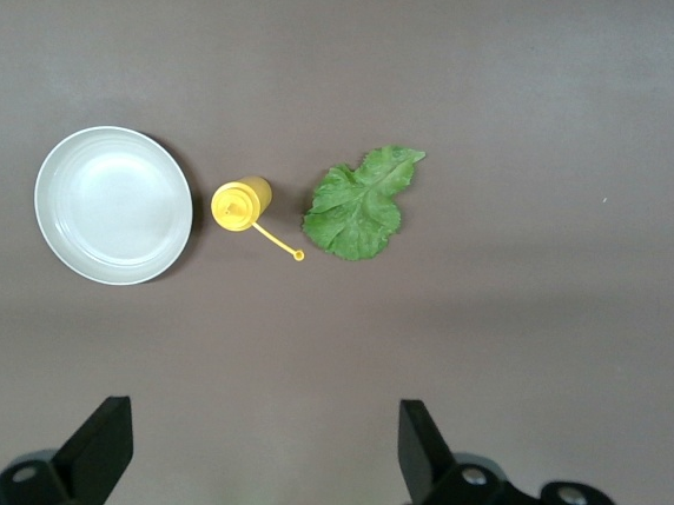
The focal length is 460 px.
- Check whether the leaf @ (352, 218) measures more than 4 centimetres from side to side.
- Yes.
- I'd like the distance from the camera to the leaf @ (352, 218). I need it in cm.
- 57.8 centimetres from the camera.
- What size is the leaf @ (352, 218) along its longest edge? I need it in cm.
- 14.5 centimetres.
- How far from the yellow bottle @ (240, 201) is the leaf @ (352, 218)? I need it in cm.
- My estimate is 18.9 centimetres.
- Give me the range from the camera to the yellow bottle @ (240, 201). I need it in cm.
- Depth: 43.5 centimetres.
